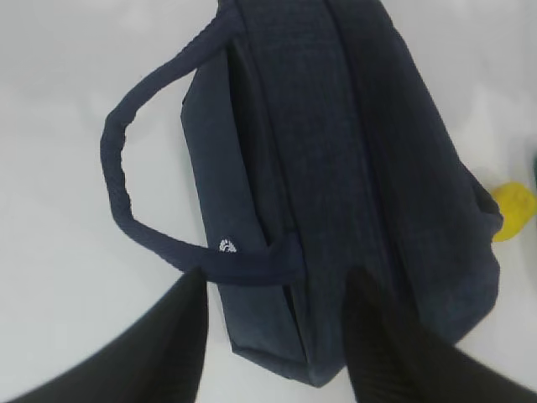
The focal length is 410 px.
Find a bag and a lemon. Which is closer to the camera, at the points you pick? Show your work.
Bag: at (335, 151), depth ~ 19.0 cm
Lemon: at (514, 210), depth ~ 40.0 cm
Depths: 19.0 < 40.0
Answer: bag
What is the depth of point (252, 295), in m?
0.261
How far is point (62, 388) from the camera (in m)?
0.063
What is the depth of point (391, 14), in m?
0.471
